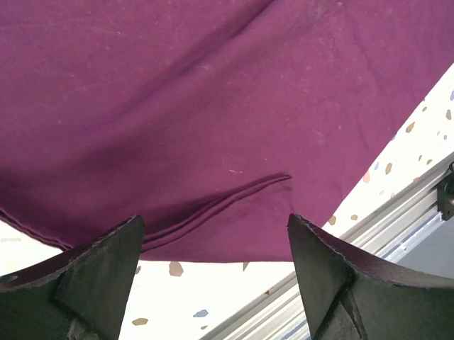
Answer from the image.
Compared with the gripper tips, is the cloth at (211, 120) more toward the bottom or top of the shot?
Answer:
The cloth at (211, 120) is nearer the top of the shot than the gripper tips.
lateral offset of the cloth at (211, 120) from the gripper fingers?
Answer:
Should be 0.7 centimetres to the left.
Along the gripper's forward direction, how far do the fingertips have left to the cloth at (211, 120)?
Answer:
Roughly 9.6 centimetres.
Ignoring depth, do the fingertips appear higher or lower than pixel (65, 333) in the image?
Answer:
In the image, the fingertips appear higher than pixel (65, 333).
